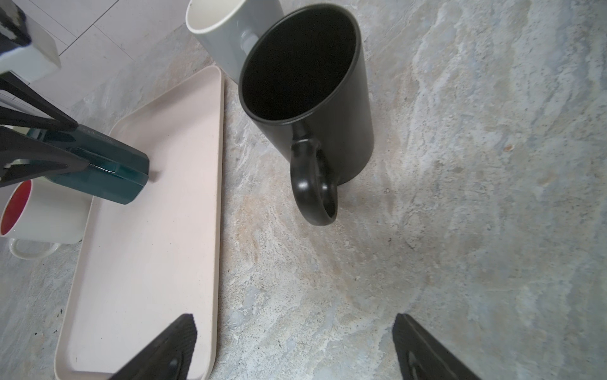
end effector lateral offset to the black mug located at [294, 120]	0.1 cm left
the white mug located at [45, 214] lateral side vs the fingertips	Left
Hand cam up/down from the gripper's centerline for the black mug located at [294, 120]	Up
